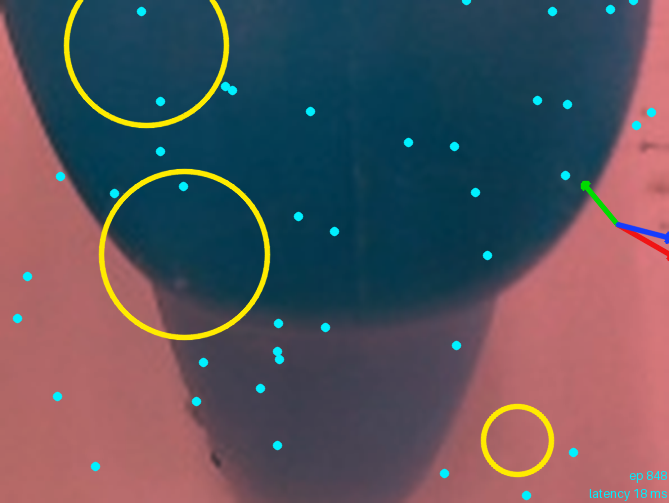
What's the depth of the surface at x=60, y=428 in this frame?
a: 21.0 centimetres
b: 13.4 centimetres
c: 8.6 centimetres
a: 21.0 centimetres
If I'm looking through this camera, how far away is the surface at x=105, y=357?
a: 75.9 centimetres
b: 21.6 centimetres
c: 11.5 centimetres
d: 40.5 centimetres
b: 21.6 centimetres
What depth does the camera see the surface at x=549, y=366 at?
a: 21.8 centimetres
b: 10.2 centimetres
a: 21.8 centimetres
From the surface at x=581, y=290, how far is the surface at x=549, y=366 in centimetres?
1.9 centimetres
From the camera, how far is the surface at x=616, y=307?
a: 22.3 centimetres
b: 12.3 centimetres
a: 22.3 centimetres
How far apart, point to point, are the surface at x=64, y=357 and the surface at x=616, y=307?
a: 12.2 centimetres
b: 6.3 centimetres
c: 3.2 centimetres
a: 12.2 centimetres
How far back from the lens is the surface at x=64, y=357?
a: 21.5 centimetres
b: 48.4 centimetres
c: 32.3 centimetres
a: 21.5 centimetres
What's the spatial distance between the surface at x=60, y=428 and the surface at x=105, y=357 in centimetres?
1.8 centimetres
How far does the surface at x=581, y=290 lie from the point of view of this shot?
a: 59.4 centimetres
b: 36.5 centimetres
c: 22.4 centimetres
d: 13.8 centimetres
c: 22.4 centimetres
